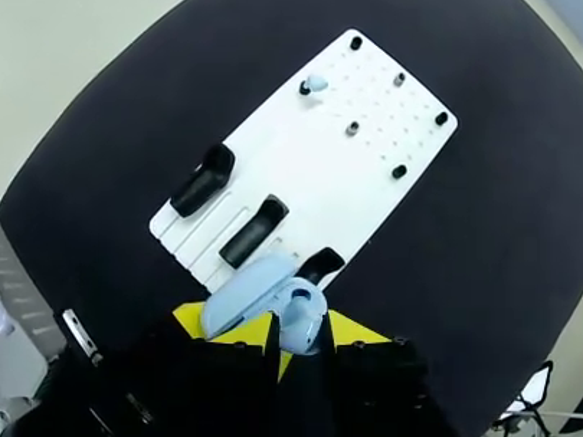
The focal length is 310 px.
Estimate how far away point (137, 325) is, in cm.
24.3
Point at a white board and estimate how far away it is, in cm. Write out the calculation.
Position in the image: (297, 154)
Edges: (245, 120), (369, 239)
Size in pixels = √((369 − 245)² + (239 − 120)²) = 172 px
Real size ≈ 15.9 cm
Distance from the camera = focal length × real size / size in pixels = 310 × 15.9 / 172 = 28.7 cm
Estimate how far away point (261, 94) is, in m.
0.28
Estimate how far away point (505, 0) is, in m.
0.34
